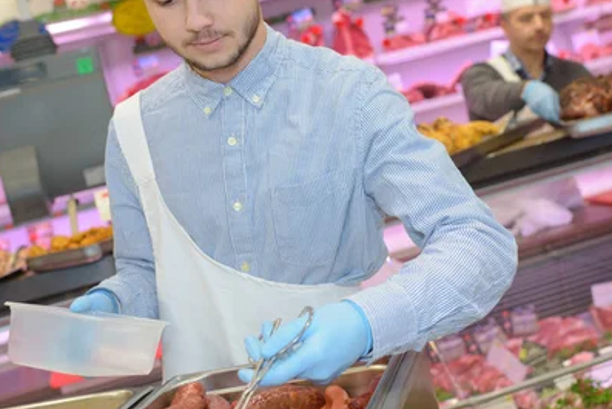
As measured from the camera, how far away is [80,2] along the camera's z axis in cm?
688

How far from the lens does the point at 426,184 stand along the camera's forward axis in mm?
1819

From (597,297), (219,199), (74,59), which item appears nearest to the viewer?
(219,199)

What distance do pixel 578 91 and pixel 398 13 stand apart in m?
4.84

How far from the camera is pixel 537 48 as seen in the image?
17.8 feet

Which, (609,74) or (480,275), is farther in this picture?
(609,74)

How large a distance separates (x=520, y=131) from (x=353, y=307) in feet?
7.63

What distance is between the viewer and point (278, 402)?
159 centimetres

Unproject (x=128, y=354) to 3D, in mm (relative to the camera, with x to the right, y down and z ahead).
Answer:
(-353, 298, 1787)

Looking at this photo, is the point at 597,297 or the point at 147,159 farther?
the point at 597,297

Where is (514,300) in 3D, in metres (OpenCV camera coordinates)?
(0.79, 0.36, 3.36)

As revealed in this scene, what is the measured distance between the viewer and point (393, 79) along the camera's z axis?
770 centimetres

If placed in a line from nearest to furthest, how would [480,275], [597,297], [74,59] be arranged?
[480,275]
[597,297]
[74,59]

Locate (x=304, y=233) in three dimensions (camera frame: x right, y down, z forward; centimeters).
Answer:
(0, 7, 206)

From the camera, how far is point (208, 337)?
2285 mm

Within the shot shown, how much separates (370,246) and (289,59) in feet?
1.61

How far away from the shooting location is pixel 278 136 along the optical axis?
6.76ft

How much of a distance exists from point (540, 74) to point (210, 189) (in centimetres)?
380

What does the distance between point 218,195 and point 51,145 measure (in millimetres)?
2905

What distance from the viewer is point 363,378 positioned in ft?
5.54

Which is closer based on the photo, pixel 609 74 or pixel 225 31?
pixel 225 31

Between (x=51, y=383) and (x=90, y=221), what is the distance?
4420mm

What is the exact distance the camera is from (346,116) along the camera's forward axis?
199 cm
